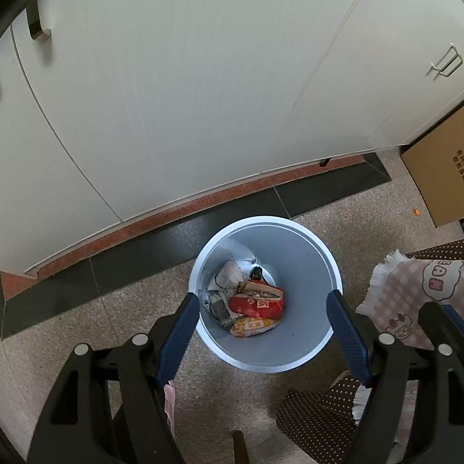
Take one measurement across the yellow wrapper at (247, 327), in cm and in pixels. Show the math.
Physical size ≈ 10.0 cm
Edge pixels: (231, 327), (275, 327)
Size in the image = 275 − 231 = 44 px
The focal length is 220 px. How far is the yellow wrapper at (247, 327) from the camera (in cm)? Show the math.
Depth = focal length × physical size ÷ size in the image = 220 × 10.0 ÷ 44 = 50.0 cm
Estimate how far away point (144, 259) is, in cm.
51.6
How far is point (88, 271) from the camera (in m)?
0.46
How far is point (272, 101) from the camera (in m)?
0.31
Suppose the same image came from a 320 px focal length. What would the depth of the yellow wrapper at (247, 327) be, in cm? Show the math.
Depth = focal length × physical size ÷ size in the image = 320 × 10.0 ÷ 44 = 72.7 cm
